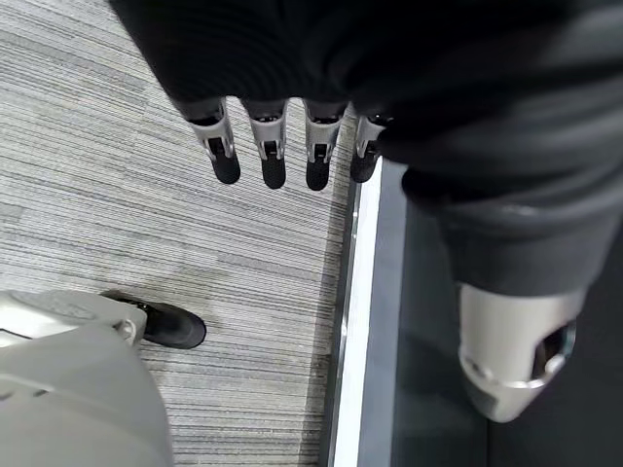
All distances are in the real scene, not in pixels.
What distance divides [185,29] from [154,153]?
0.65 meters

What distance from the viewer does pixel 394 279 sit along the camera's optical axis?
0.60 m

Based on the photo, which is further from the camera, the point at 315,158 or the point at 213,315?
the point at 213,315

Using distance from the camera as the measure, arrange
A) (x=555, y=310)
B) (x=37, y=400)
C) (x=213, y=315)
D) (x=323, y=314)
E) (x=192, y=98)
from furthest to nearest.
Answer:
(x=323, y=314) → (x=213, y=315) → (x=37, y=400) → (x=192, y=98) → (x=555, y=310)

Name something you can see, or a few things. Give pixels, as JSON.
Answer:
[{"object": "bottom shelf", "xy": [365, 322]}, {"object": "grey wood-grain floor", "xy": [116, 223]}]

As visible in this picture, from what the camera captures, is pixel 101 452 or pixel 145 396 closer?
pixel 101 452

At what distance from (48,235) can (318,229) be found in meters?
0.51

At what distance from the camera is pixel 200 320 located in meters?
0.59

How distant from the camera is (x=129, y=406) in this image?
0.441 ft

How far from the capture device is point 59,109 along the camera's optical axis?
560 mm

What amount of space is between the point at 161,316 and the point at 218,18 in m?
0.59

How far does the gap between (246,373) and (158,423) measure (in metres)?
0.51

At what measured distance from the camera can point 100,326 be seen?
0.786 feet

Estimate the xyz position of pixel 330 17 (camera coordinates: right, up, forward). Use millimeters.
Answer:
(2, 36, 48)

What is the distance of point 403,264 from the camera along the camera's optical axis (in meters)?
0.61

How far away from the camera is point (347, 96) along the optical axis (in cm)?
6.7

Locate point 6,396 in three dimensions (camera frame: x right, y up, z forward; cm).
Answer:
(-10.8, -5.1, 10.4)

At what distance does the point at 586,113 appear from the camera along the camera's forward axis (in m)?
0.04
